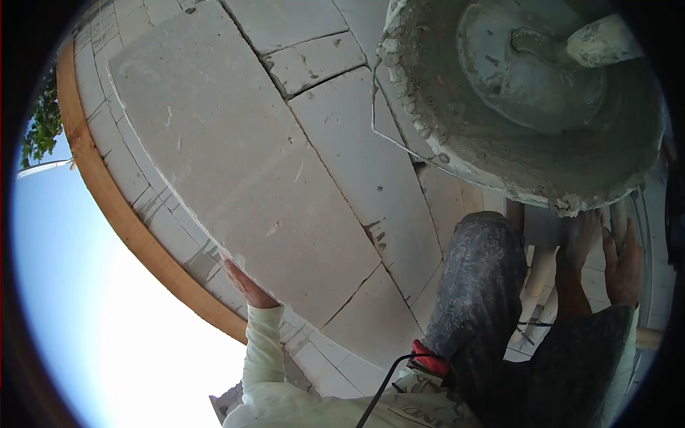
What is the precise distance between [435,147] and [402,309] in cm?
50.3

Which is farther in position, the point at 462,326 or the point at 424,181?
the point at 424,181

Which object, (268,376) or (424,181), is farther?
(424,181)

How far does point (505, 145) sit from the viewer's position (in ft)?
0.57

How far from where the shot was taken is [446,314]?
0.28 m

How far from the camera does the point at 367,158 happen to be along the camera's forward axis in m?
0.39

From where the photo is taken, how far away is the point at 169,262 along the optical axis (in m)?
0.83

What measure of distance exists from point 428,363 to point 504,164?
37.6 cm

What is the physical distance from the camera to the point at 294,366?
46.43 inches

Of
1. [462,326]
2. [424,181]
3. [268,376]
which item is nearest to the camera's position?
[462,326]

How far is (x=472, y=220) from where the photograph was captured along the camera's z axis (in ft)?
0.88

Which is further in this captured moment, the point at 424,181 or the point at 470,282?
the point at 424,181

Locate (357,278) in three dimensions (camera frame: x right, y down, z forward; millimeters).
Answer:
(16, 125, 418)

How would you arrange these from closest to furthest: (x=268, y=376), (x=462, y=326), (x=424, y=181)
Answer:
(x=462, y=326) → (x=268, y=376) → (x=424, y=181)

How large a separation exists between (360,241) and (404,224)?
13.6cm

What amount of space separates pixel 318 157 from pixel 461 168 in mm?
216

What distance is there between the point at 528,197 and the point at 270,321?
39.2 centimetres

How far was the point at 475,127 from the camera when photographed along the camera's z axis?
0.612ft

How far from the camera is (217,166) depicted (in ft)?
0.77

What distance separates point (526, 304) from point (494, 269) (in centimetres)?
53.9

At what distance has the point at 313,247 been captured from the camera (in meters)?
0.34

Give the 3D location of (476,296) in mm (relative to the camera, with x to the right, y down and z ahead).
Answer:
(160, 105, 229)

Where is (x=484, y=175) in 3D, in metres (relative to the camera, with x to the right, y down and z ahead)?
(0.123, -0.036, 0.169)
